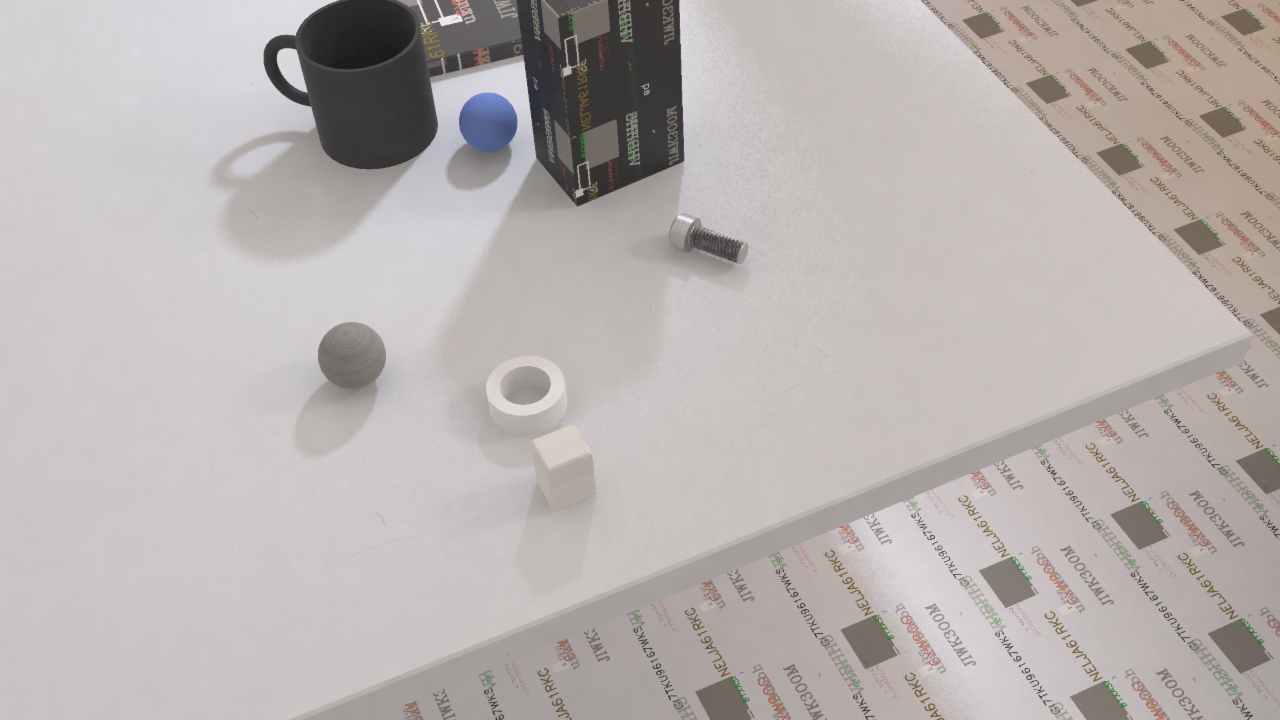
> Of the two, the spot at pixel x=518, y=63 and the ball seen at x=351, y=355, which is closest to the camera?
The ball seen at x=351, y=355 is nearer.
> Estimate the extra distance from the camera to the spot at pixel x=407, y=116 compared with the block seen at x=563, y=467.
Close to 21.9cm.
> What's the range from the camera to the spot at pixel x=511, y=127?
113.1cm, roughly.
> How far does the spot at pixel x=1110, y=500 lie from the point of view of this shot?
Maybe 174.0cm.
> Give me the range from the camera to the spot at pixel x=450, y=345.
The depth is 102.4cm.
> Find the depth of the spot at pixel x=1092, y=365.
Roughly 98.8cm from the viewpoint.
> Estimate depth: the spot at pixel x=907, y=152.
113.1cm, roughly.
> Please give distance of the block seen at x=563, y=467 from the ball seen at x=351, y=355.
16.5cm or so.
